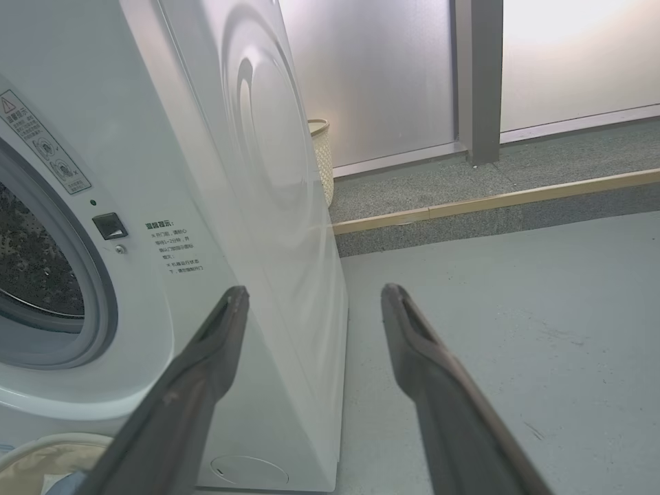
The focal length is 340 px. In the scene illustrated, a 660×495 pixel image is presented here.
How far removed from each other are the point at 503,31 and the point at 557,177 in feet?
1.39

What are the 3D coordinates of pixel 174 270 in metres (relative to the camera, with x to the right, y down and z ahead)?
(-0.129, 0.019, 0.273)

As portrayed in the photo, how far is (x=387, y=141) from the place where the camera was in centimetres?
121.5

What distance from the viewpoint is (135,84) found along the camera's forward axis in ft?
0.66

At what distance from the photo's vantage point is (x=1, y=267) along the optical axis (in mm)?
440

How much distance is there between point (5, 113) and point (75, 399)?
1.262ft

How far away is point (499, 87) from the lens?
99.3 centimetres

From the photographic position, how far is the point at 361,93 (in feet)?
3.72

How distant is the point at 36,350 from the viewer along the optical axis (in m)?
0.41

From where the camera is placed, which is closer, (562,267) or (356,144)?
(562,267)

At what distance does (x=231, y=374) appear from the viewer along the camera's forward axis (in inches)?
3.42

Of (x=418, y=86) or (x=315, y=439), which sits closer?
(x=315, y=439)

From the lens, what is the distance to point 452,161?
117.2 cm

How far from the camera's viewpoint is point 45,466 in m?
0.45

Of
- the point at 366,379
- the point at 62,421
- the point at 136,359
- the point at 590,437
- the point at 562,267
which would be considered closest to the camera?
the point at 136,359

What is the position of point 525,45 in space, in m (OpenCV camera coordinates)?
(0.598, -0.620, 1.032)

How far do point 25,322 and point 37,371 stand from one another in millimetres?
76

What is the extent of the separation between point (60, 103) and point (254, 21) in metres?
0.25

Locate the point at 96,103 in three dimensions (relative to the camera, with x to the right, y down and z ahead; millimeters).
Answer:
(-151, -93, 208)

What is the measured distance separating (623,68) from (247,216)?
4.446 ft

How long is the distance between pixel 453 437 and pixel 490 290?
2.685 ft

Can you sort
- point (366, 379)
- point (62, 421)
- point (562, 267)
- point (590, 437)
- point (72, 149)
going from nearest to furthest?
point (72, 149) → point (62, 421) → point (590, 437) → point (366, 379) → point (562, 267)

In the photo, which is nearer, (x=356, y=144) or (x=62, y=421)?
(x=62, y=421)
